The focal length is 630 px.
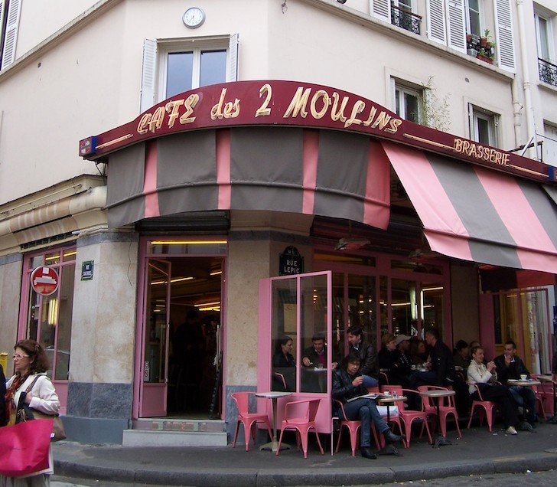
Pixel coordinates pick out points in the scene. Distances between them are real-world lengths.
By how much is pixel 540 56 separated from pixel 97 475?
12949 mm

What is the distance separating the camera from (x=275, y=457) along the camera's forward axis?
8055 mm

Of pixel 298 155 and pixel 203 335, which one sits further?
pixel 203 335

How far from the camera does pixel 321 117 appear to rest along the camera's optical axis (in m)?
8.24

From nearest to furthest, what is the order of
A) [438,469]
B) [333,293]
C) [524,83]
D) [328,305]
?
1. [438,469]
2. [328,305]
3. [333,293]
4. [524,83]

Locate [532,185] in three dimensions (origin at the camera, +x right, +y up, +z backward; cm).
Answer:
(445, 101, -1103)

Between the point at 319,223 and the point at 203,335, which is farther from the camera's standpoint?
the point at 203,335

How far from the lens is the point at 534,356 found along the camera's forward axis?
12.4m

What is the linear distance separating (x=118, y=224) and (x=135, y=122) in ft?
4.89

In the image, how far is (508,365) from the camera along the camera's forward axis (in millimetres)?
10750

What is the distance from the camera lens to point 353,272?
1100 cm

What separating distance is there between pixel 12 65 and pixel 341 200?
8.42 meters

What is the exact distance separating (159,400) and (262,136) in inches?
177

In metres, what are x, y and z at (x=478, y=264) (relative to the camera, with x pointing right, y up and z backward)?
(3.99, -0.42, -12.54)

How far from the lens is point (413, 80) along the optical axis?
37.9 feet

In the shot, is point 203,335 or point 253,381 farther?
point 203,335

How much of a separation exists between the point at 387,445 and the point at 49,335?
6.32 metres

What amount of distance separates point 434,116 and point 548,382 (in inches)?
203

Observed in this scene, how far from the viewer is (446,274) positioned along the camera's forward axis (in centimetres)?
1237

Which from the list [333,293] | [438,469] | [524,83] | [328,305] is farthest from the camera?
[524,83]

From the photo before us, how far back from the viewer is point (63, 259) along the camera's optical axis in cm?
1105

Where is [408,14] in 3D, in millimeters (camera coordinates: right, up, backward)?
(2492, 4362, -12016)

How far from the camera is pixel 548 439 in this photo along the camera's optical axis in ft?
30.1
